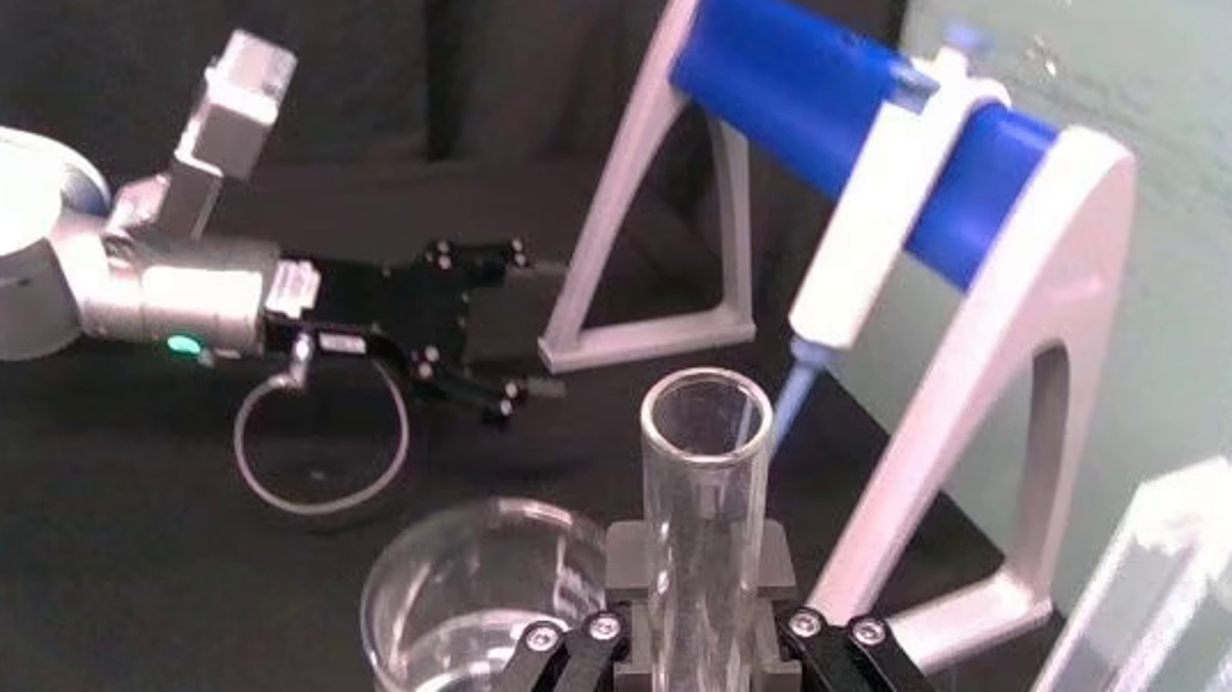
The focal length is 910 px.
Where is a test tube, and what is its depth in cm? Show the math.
Position in the image: (704, 417)
Edges: (649, 550), (759, 550)
Size in pixels = 759 - 649 = 110 px
Physical size ~ 1.6 cm
Distance = focal length * physical size / size in pixels = 910 * 1.6 / 110 = 13.2 cm
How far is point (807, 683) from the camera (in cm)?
13.4
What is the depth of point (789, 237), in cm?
105.7
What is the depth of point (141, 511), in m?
0.470
